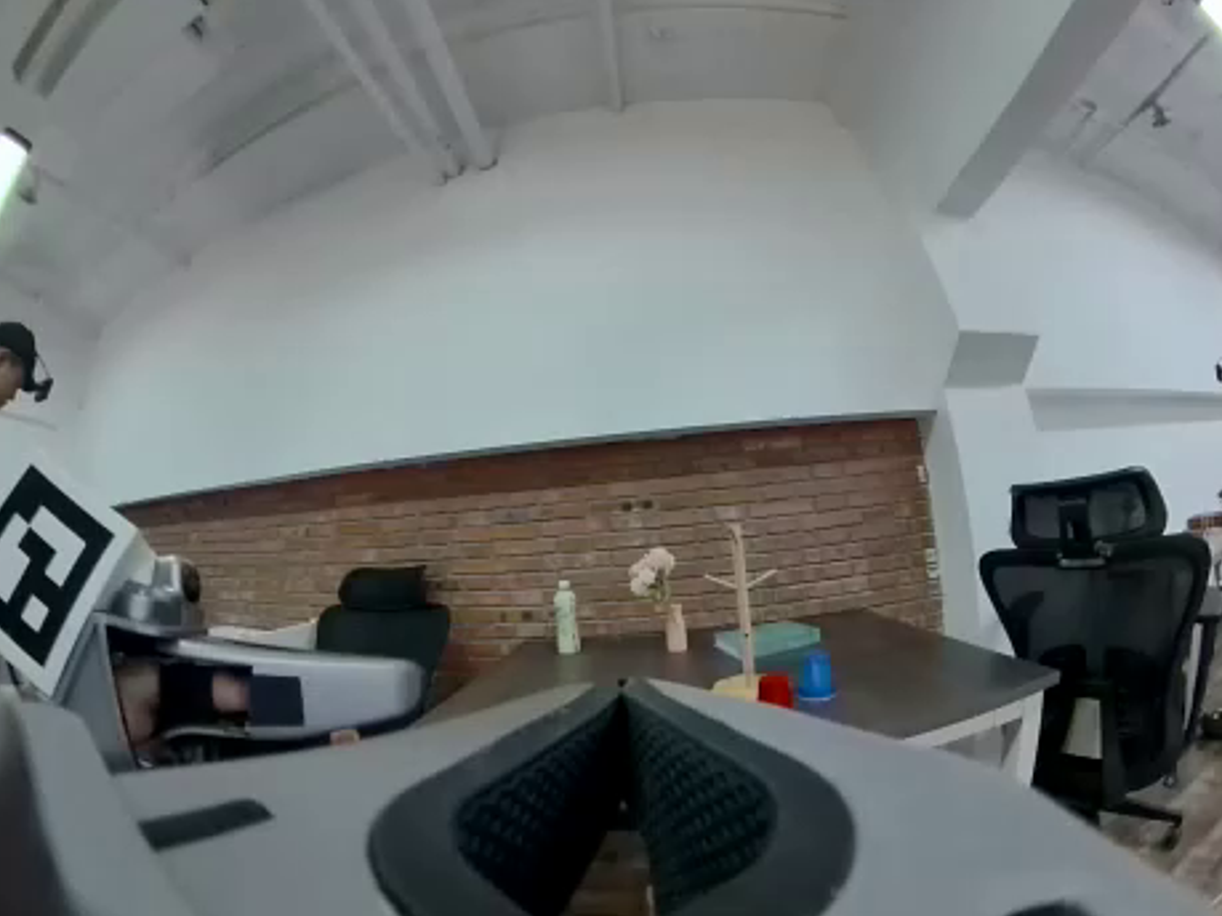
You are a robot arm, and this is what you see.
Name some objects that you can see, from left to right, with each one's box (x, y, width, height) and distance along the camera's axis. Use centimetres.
1. black office chair: [314, 565, 136, 170]; 124.6 cm
2. red cup: [756, 674, 37, 34]; 58.1 cm
3. blue cup: [796, 650, 40, 53]; 65.5 cm

